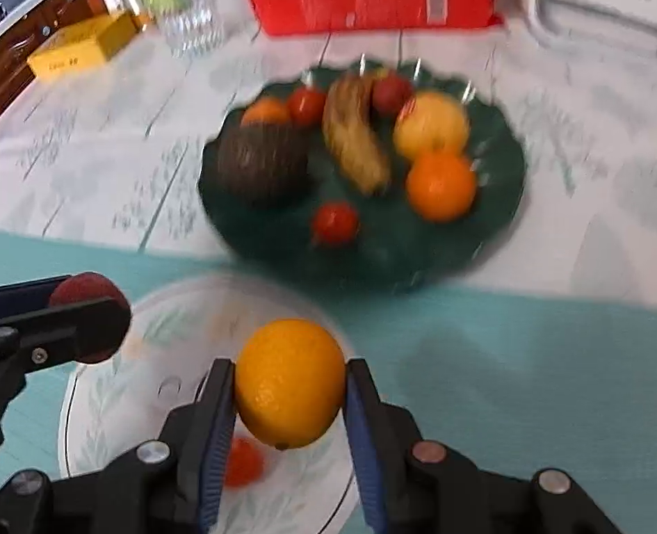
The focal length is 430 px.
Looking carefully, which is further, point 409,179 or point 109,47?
point 109,47

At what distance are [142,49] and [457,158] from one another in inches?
20.08

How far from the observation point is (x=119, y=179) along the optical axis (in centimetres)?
36.0

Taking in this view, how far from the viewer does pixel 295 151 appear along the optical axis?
10.81 inches

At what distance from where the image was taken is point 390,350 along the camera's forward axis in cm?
24.1

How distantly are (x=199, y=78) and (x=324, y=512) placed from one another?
445 millimetres

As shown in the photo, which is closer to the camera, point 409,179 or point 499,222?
point 499,222

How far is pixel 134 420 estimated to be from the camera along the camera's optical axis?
23.2cm

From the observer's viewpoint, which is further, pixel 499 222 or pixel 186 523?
pixel 499 222

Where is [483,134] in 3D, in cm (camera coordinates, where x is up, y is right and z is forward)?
(10.1, 12.1, 30.1)

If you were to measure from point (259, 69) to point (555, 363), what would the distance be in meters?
0.402

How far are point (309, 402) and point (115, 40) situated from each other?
655 millimetres

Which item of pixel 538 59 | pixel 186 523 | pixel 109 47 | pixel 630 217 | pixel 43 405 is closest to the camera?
pixel 186 523

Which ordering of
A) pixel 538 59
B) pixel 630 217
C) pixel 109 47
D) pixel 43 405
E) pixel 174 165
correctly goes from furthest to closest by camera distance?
pixel 109 47 → pixel 538 59 → pixel 174 165 → pixel 630 217 → pixel 43 405

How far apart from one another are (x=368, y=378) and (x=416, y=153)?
0.206 meters

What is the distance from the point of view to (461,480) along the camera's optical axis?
0.071 meters

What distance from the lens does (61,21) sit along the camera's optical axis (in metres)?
1.266

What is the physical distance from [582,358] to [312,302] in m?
0.173

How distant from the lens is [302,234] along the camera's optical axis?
0.934 ft

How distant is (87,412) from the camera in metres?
0.237

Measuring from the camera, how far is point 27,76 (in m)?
1.171

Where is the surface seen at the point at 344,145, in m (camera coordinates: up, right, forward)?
(0.083, 0.012, 0.285)

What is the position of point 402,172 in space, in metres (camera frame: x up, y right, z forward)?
(0.069, 0.054, 0.302)
